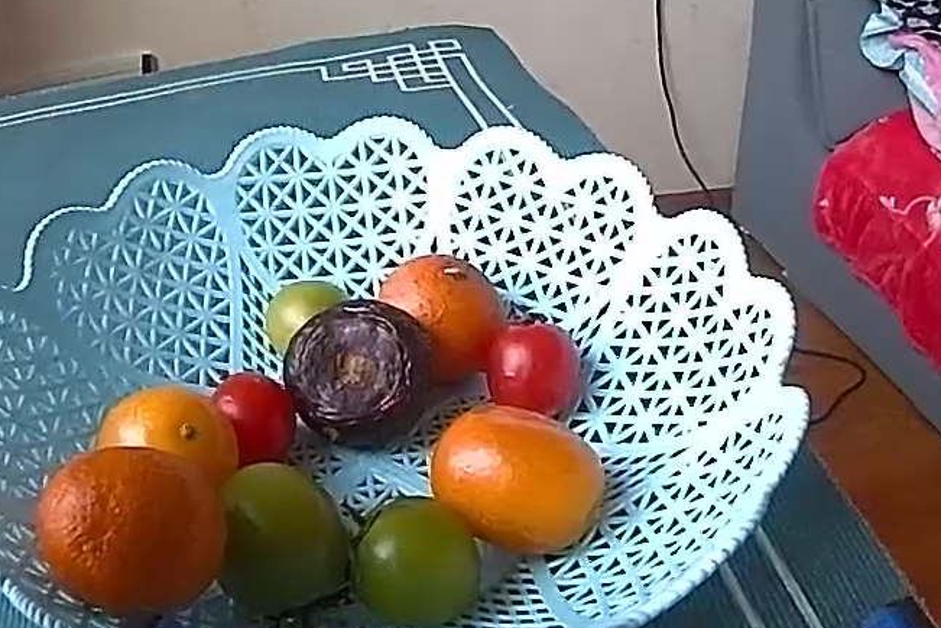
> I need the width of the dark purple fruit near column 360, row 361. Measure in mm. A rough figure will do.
39mm
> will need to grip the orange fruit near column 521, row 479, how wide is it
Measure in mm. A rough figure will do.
42mm
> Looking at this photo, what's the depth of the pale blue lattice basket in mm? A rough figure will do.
259mm
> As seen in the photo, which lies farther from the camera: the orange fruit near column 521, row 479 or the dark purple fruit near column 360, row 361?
The dark purple fruit
